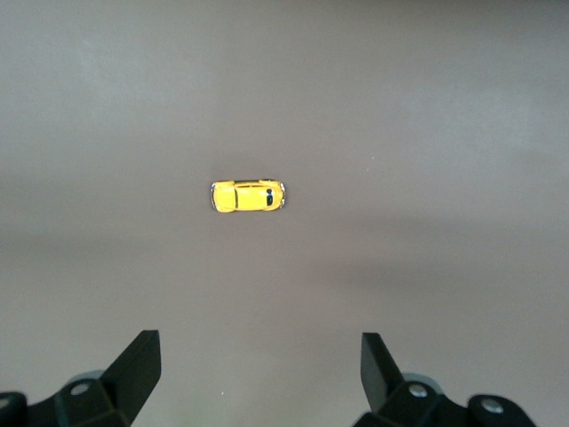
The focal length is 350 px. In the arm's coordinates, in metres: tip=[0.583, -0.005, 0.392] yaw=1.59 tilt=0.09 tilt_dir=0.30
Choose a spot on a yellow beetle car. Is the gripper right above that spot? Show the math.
Yellow beetle car: at (263, 195)
Where the gripper would land: (271, 206)
Error right in the picture ≈ -0.011 m
Error up in the picture ≈ 0.018 m
Picture right, in the arm's axes = (cos(yaw), sin(yaw)) = (cos(1.59), sin(1.59)) = (-0.019, 1.000)
Picture up, in the arm's axes = (-sin(yaw), cos(yaw)) = (-1.000, -0.019)
Move = error right × picture right + error up × picture up = -0.011 × (-0.019, 1.000) + 0.018 × (-1.000, -0.019) = (-0.018, -0.011) m
Goal = tip + move = (0.583, -0.005) + (-0.018, -0.011) = (0.565, -0.016) m
Distance to move = √((-0.018)² + (-0.011)²) = 0.021 m
Lined up (within 0.02 m)? 0.021 ≥ 0.02, so no
